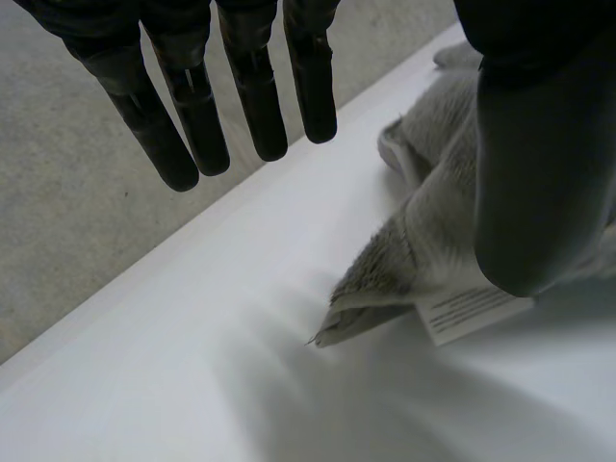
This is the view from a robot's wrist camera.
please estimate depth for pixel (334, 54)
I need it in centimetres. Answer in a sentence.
It's 77.4 centimetres away.

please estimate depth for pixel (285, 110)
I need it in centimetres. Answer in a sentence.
It's 74.2 centimetres away.

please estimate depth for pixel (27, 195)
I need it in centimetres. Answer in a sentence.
It's 56.3 centimetres away.

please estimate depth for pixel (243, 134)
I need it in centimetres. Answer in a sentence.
It's 70.9 centimetres away.

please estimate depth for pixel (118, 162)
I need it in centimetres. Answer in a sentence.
It's 61.6 centimetres away.

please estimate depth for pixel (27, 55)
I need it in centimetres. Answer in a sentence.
It's 54.1 centimetres away.

